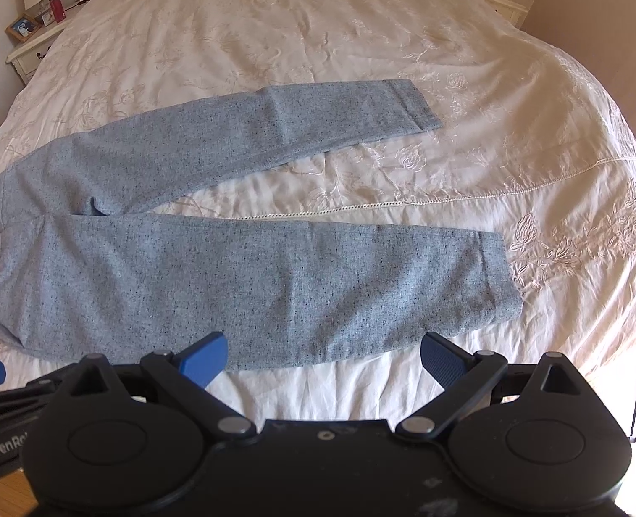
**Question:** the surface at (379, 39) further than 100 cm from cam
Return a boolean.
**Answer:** False

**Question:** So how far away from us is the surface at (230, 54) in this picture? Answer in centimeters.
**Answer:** 60 cm.

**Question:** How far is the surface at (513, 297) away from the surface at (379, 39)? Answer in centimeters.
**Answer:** 71 cm.

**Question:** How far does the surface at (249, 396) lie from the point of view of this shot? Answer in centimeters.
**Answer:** 30 cm.

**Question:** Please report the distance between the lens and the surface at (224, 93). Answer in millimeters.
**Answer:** 524 mm.

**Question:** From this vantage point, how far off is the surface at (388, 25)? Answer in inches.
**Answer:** 29 in.

